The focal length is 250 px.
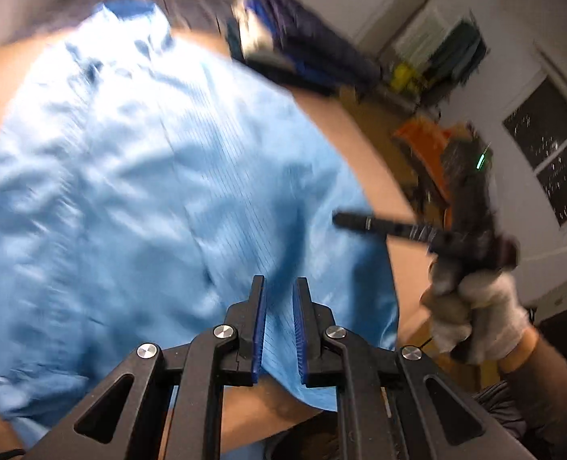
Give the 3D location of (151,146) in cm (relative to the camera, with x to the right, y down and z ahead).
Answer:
(-16.5, -10.4, 26.7)

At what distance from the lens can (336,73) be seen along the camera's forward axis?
453mm

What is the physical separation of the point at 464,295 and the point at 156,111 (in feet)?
1.399

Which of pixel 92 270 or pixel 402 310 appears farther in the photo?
pixel 402 310

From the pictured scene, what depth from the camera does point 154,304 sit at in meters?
0.193

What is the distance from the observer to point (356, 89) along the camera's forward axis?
50.1 centimetres

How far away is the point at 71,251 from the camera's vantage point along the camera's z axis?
169 millimetres

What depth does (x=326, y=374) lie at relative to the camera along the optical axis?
69mm

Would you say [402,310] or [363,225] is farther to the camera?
[402,310]

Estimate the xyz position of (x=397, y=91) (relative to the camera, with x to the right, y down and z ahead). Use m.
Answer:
(1.098, -1.309, 1.921)

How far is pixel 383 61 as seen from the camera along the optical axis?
5.473 feet

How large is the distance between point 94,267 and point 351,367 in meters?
0.224

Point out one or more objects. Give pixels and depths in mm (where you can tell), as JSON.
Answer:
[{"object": "window", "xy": [555, 156]}, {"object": "large light-blue pinstriped shirt", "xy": [148, 192], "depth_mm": 241}]

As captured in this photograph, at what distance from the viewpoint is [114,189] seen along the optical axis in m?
0.219

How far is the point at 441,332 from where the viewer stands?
185 millimetres

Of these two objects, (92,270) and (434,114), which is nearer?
(92,270)

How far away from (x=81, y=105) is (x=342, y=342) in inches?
16.03

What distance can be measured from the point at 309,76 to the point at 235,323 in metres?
0.514
